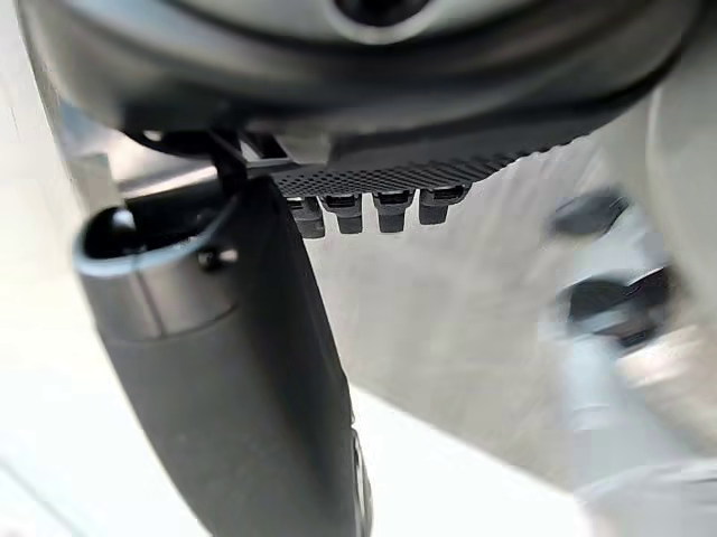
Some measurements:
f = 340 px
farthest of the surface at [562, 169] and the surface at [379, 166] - The surface at [562, 169]
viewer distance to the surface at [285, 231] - 6.1 cm
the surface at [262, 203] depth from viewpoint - 5.7 cm
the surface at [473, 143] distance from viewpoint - 5.9 cm
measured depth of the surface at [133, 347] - 4.7 cm
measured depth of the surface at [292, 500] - 6.1 cm
